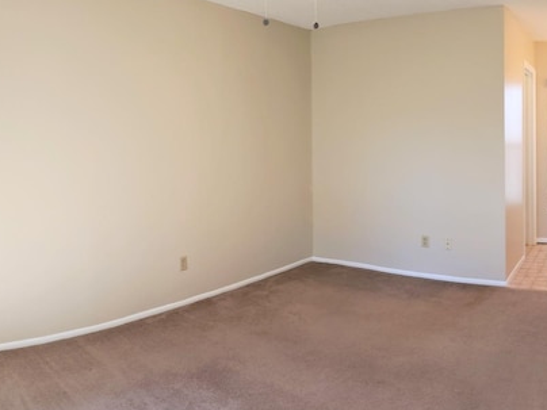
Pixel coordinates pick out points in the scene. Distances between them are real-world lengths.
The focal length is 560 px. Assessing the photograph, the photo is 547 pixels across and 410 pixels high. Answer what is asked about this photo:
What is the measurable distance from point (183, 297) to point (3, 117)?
6.11 ft

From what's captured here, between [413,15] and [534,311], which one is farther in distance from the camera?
[413,15]

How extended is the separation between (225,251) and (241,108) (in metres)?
1.24

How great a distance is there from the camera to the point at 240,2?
4.47 metres

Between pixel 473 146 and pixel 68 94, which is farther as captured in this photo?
pixel 473 146

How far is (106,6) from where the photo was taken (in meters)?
3.80

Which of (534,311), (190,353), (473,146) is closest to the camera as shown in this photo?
(190,353)

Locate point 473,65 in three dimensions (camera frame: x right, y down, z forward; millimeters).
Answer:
(1715, -1197, 4759)

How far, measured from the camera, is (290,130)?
547cm

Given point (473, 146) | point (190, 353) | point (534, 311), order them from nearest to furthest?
point (190, 353), point (534, 311), point (473, 146)

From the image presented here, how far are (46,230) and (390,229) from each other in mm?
3107

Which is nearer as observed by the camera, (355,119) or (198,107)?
(198,107)

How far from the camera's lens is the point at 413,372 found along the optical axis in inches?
120

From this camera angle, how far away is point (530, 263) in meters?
5.78

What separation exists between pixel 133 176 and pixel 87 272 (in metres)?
0.75

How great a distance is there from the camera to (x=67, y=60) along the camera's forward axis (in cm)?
365

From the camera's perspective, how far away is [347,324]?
3.90 meters

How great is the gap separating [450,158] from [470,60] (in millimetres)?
863

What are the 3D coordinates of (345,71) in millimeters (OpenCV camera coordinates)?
(712, -1316, 5463)

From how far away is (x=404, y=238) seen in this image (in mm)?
5273

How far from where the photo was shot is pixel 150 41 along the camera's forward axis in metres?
4.08

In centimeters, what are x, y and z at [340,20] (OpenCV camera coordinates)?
(63, -172, 519)

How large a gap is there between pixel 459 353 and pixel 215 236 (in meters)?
2.19
